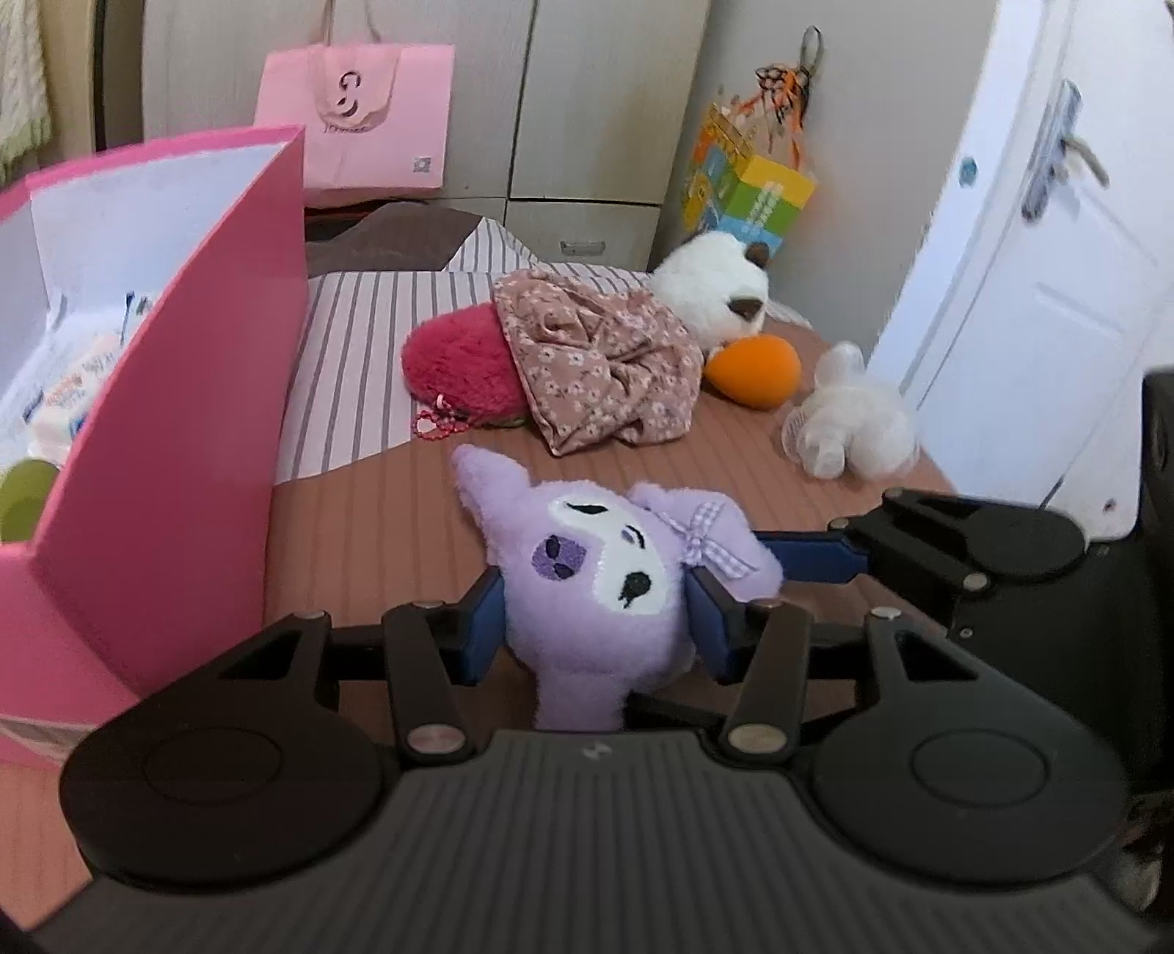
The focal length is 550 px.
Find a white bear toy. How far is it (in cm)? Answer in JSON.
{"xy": [853, 422], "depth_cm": 24.4}
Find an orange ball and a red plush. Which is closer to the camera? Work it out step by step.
Orange ball: at (756, 372), depth ≈ 27.7 cm
Red plush: at (458, 356), depth ≈ 22.4 cm
Depths: 22.4 < 27.7
Closer to the camera: red plush
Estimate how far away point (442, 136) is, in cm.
71.8
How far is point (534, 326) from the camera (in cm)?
21.9
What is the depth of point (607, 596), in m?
0.138
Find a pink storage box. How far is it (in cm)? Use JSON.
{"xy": [140, 574], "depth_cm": 7.0}
